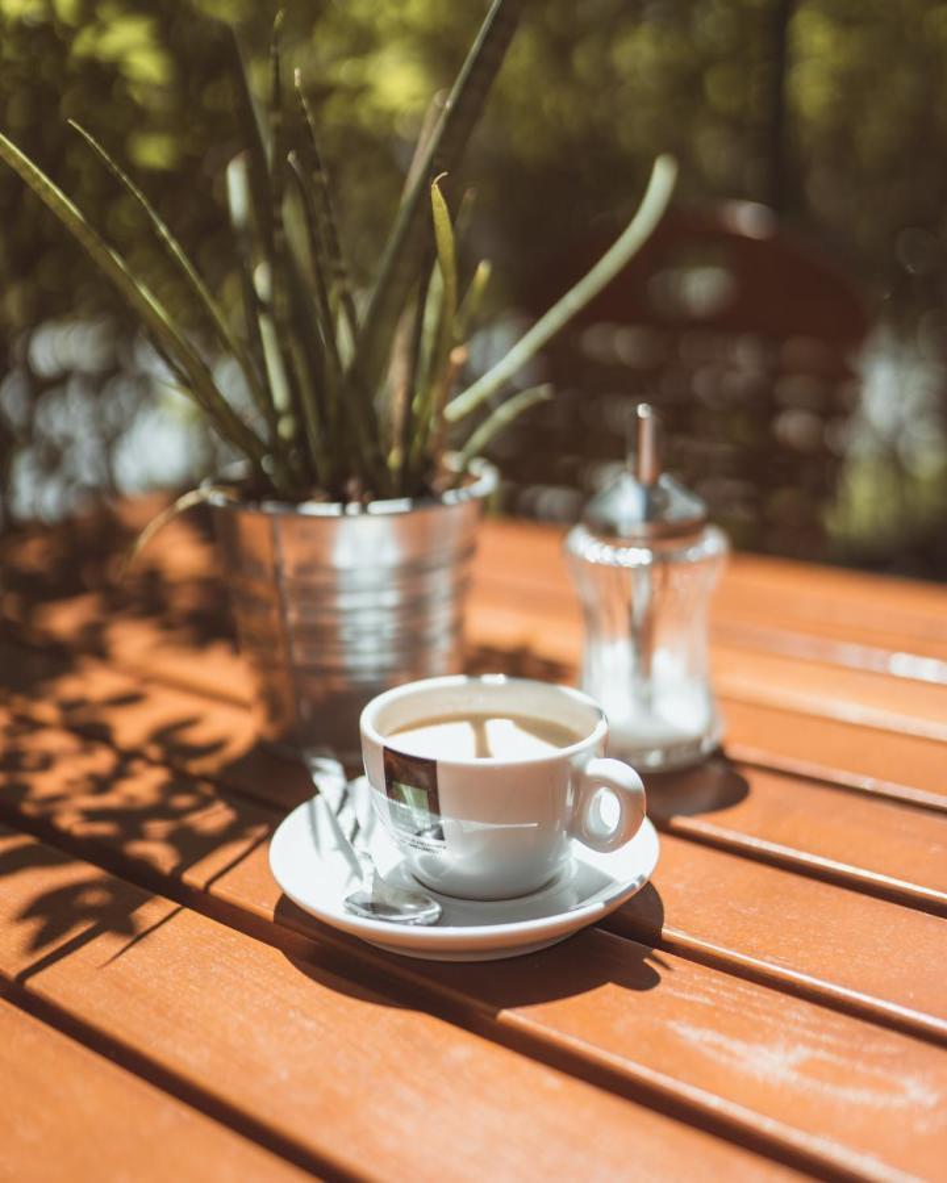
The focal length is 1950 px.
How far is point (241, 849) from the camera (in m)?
0.820
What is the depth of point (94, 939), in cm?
75.5
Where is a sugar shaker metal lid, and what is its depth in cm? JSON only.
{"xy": [645, 493], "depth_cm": 88.5}
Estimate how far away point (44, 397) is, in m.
1.294
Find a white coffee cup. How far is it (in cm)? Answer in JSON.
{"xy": [495, 793], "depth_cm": 73.1}
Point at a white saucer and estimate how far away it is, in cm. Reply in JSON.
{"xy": [462, 920], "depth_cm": 74.1}
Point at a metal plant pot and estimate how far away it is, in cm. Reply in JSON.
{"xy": [346, 603], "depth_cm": 88.5}
